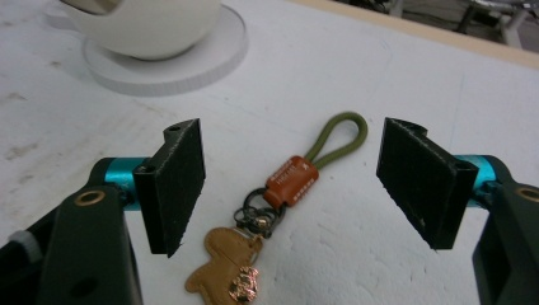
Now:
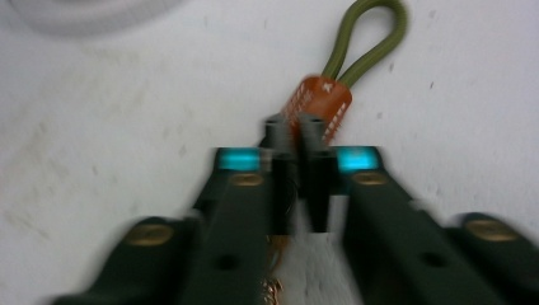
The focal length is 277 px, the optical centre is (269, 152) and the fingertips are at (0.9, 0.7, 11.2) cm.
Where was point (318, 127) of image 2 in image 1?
[293, 189]
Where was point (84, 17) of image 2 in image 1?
[143, 83]
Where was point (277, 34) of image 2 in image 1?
[276, 118]
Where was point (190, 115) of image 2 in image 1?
[210, 160]
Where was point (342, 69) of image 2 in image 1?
[318, 155]
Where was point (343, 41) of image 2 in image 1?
[323, 138]
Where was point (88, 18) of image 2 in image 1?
[146, 83]
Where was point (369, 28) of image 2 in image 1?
[341, 133]
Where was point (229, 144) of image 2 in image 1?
[236, 183]
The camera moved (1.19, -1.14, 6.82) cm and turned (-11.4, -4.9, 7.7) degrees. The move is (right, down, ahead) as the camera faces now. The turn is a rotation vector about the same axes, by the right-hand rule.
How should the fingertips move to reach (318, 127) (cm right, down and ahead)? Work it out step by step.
In image 1: (293, 189)
Lens distortion: small
Without the rotation = (293, 189) rotated by (11.4, 4.9, -7.7) degrees = (318, 129)
Parallax in y = 129 - 127 = 2 px, too small to triangulate
Depth by eye ~ 9.4 cm
Right of the camera = (x - centre x) * depth / focal length = (318 - 269) * 9.4 / 277 = 1.7 cm
Down from the camera = (y - centre y) * depth / focal length = (127 - 152) * 9.4 / 277 = -0.8 cm
Offset = (right, down, depth) - fingertips = (1.7, -0.8, 9.4) - (0.9, 0.7, 11.2) = (0.8, -1.5, -1.8) cm
Between the fingers? no
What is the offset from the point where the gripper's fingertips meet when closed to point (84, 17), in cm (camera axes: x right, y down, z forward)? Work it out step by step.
In image 1: (143, 83)
Lens distortion: small
Without the rotation = (143, 83) rotated by (11.4, 4.9, -7.7) degrees = (151, 42)
Parallax in x = 151 - 84 = 67 px
Pixels from centre = 151 - 269 = -118 px
Depth = (focal length * move right - pixels from centre * move ahead) / parallax = (277 * 1.19 - (-118) * 6.82) / 67 = (329.63 - (-804.76)) / 67 = 1134.39 / 67 = 16.9 cm
Right of the camera = (x - centre x) * depth / focal length = (84 - 269) * 16.9 / 277 = -11.3 cm
Down from the camera = (y - centre y) * depth / focal length = (17 - 152) * 16.9 / 277 = -8.2 cm
Offset = (right, down, depth) - fingertips = (-11.3, -8.2, 16.9) - (0.9, 0.7, 11.2) = (-12.2, -8.9, 5.7) cm
Between the fingers? no
